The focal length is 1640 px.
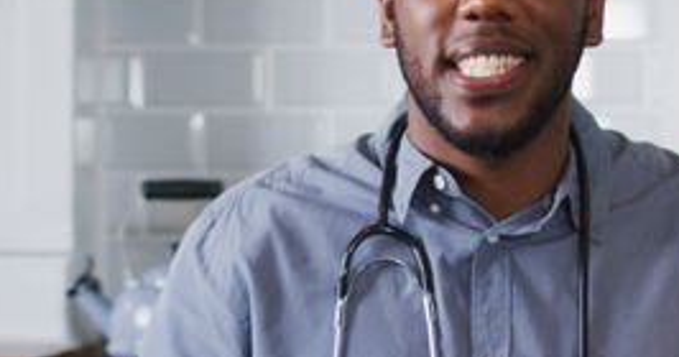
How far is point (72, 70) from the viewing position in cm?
281

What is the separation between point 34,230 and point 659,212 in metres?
1.51

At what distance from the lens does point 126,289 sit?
112 inches

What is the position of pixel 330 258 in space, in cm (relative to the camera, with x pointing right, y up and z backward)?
(-1, -7, -150)

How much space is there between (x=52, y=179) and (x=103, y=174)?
0.93ft

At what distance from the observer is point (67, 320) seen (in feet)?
9.30

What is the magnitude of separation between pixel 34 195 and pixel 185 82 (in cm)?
41

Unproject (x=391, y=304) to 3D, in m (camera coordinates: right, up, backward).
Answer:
(0.05, -0.11, -1.45)

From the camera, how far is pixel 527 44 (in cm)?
143

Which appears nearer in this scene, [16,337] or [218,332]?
[218,332]

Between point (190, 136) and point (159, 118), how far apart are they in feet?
0.22

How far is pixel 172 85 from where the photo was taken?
308 cm

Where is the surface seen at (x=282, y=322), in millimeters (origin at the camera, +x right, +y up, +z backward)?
(-51, -129, -1467)

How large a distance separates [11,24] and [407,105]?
4.58ft

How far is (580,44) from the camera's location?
1491mm

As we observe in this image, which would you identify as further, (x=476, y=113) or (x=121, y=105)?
(x=121, y=105)

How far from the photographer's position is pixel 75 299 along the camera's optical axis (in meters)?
2.91

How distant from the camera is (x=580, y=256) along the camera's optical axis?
57.2 inches

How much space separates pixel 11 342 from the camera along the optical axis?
9.19ft

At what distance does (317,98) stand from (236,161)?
0.63 feet
